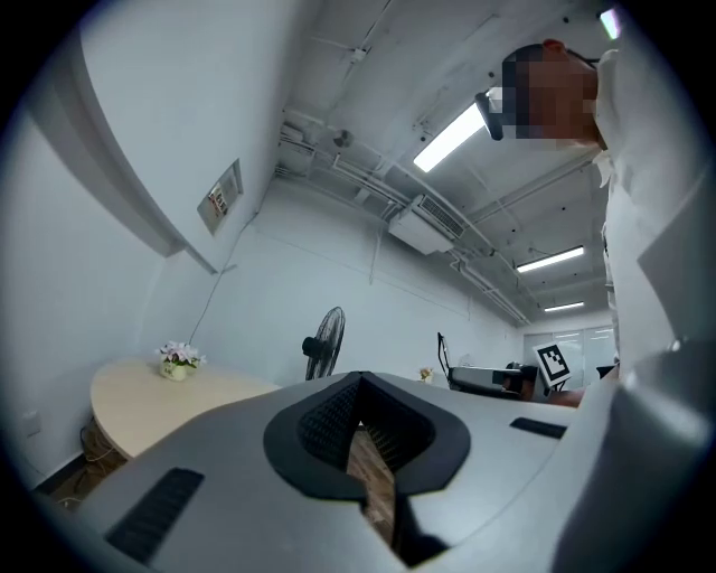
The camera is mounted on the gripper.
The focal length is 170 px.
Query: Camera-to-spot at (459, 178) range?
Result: approximately 1.96 m
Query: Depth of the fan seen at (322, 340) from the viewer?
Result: approximately 1.39 m
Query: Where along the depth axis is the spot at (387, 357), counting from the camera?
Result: approximately 2.31 m
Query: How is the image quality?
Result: It's a fairly clear fisheye view with dark corners, and the person's face is pixelated.
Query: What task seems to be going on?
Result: Unclear; a person is by a grey surface
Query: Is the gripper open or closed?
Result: Can't tell; no jaws are clearly visible
